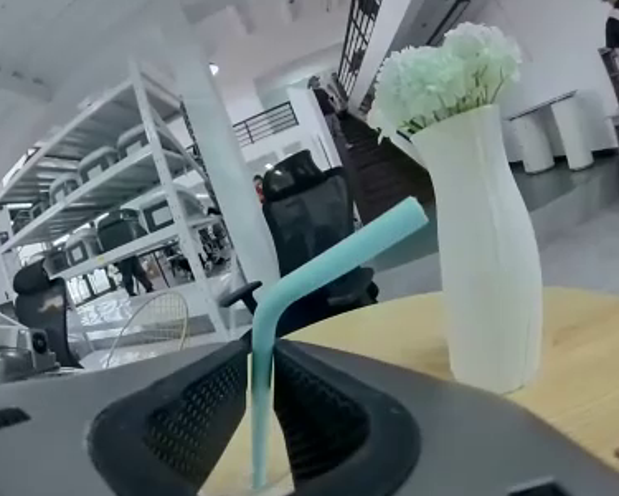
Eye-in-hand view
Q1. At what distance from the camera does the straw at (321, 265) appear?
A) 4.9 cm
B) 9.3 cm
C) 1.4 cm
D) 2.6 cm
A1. B) 9.3 cm

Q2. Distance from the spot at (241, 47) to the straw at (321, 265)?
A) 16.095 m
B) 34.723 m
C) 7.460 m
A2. C) 7.460 m

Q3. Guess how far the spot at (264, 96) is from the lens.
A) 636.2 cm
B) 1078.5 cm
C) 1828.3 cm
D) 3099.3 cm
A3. A) 636.2 cm

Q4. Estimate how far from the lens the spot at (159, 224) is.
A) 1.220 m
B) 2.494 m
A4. A) 1.220 m

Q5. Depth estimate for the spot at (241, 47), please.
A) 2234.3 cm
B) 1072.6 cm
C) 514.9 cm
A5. C) 514.9 cm

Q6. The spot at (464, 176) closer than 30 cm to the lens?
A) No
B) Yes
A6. B) Yes

